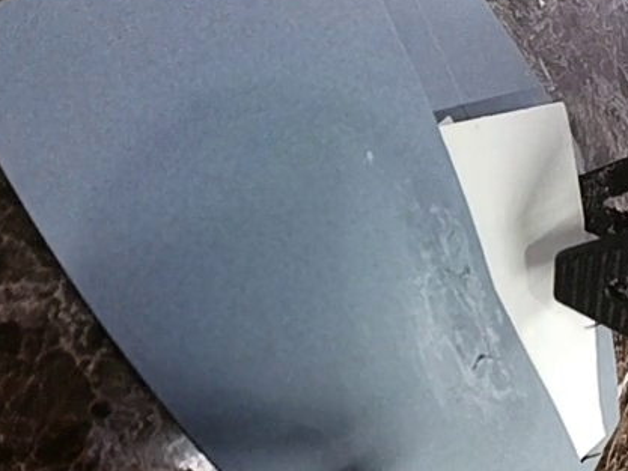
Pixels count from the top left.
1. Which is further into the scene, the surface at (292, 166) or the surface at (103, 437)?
Between the surface at (292, 166) and the surface at (103, 437), the object deeper in the scene is the surface at (292, 166).
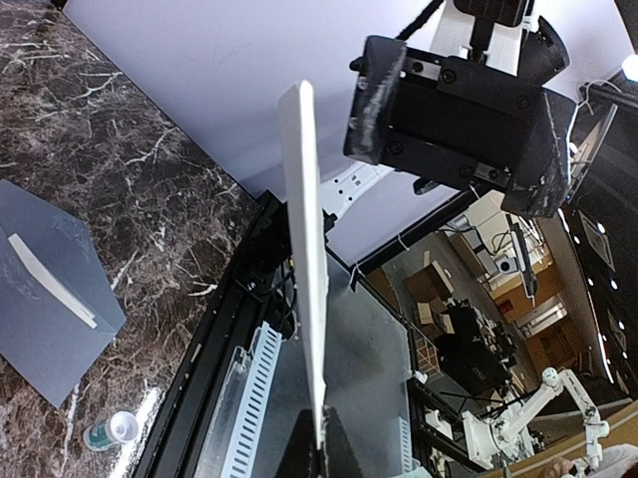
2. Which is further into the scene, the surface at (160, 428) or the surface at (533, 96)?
Between the surface at (160, 428) and the surface at (533, 96), the object deeper in the scene is the surface at (160, 428).
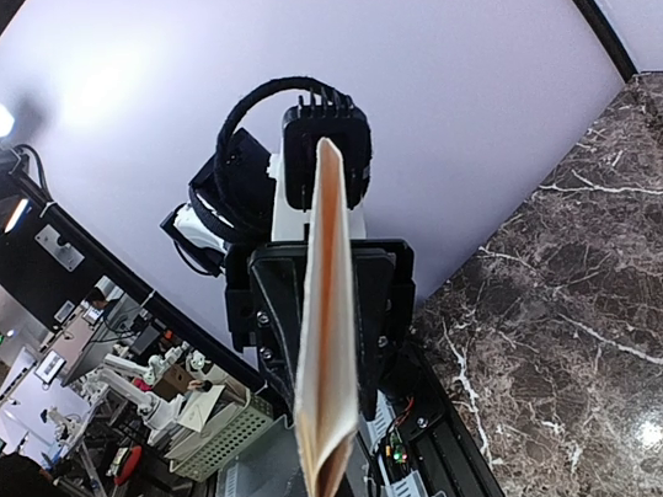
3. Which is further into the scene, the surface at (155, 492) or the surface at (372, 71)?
Between the surface at (155, 492) and the surface at (372, 71), the object deeper in the scene is the surface at (155, 492).
